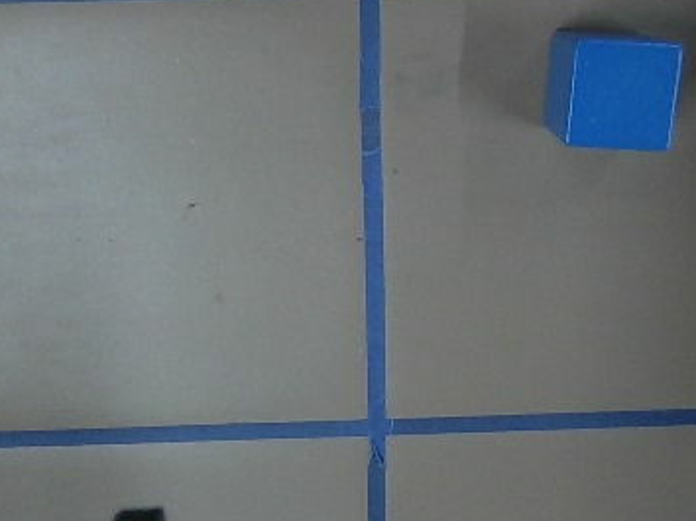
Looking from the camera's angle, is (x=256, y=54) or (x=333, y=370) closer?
(x=256, y=54)

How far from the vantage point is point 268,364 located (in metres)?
0.501

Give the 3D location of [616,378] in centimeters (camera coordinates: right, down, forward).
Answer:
(14.7, 6.4, 50.3)

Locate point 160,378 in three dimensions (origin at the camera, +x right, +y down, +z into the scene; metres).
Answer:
(-0.101, 0.063, 0.504)

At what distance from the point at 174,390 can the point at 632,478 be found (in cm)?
26.1

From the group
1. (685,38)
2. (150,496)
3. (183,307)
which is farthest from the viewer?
(150,496)

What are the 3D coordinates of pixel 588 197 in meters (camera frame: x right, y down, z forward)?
(0.125, -0.033, 0.471)

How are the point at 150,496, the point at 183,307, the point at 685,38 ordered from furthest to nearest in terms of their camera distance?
1. the point at 150,496
2. the point at 183,307
3. the point at 685,38

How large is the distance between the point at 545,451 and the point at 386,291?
0.131 m

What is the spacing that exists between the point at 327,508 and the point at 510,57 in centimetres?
27.0

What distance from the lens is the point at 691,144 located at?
0.462m

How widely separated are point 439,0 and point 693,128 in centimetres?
14.6

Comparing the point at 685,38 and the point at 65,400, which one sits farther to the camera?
the point at 65,400

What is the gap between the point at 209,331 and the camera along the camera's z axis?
49.6 centimetres

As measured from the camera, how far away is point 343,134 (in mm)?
462

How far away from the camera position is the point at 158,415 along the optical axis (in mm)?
511

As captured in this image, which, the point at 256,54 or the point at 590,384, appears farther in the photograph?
the point at 590,384

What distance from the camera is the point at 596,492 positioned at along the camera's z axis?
1.724 feet

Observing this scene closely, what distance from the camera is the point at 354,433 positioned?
514mm

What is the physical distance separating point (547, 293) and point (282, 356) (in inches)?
5.77

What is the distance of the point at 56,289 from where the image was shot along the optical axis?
488mm

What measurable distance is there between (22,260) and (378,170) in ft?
0.629

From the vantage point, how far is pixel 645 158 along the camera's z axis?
46.5cm
